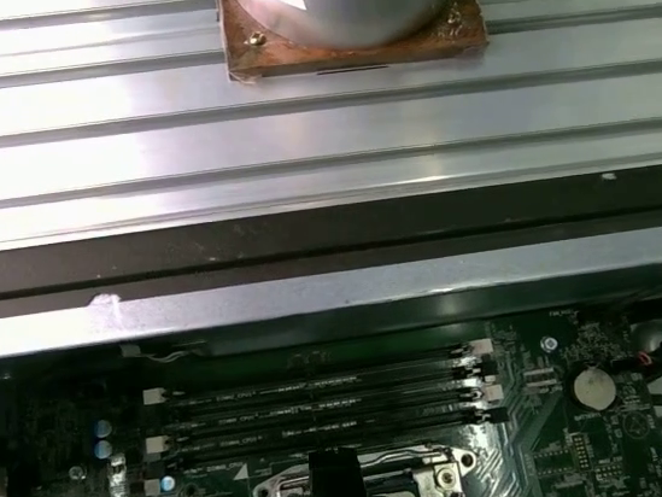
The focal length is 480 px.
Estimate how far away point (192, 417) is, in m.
0.22
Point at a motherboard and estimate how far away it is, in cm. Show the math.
Position in the image: (497, 417)
Endpoints: (17, 439), (661, 439)
Size in pixels = 661 - 17 = 644 px
Actual size: about 30.0 cm
Distance from the camera = focal length * actual size / size in pixels = 480 * 30.0 / 644 = 22.4 cm
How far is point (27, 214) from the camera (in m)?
0.26
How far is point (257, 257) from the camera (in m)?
0.08
